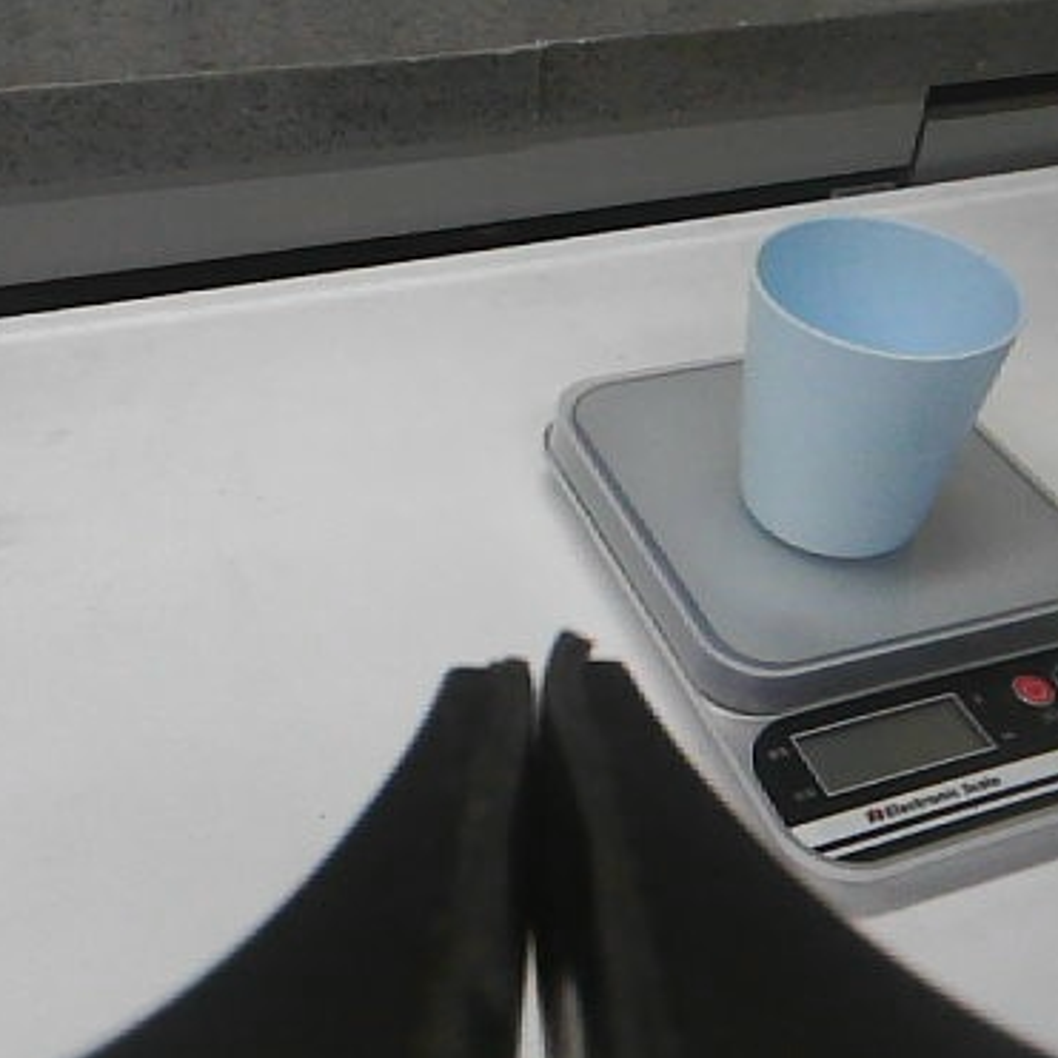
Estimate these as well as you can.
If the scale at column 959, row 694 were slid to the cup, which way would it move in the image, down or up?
up
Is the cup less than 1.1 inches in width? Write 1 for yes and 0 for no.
0
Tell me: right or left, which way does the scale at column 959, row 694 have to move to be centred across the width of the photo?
left
